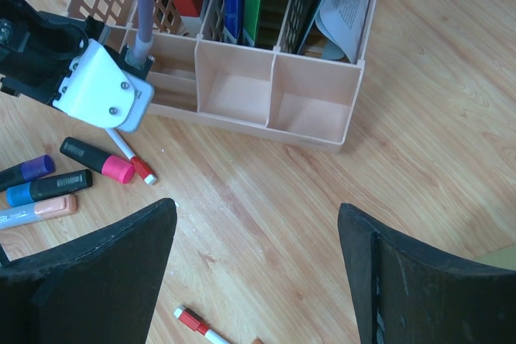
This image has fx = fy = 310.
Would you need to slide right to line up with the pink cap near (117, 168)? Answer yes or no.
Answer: No.
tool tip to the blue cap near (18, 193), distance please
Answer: 38.1 cm.
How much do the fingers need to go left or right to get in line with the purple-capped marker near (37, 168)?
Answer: Left by 28.5 cm.
